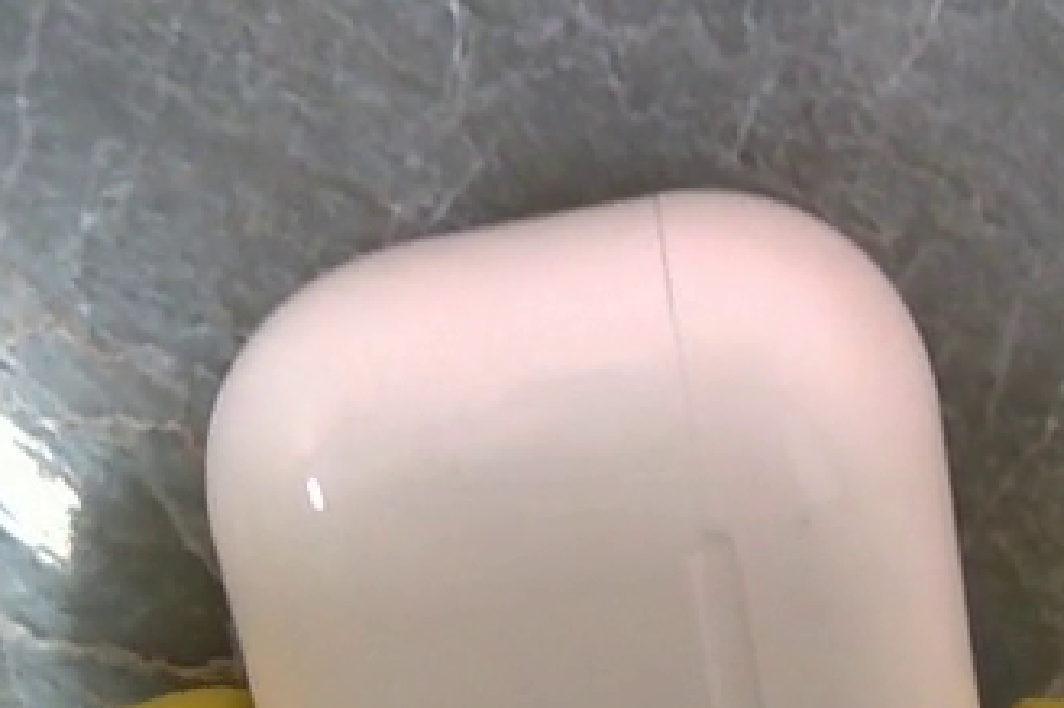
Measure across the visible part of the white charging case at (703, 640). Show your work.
Actual size ≈ 4.3 cm
Opposite edges: (256, 700), (964, 606)
Apparent size = √((964 - 256)² + (700 - 606)²) = 714 px
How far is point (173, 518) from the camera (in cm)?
9.0
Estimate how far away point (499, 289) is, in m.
0.071
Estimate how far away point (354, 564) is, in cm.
7.0
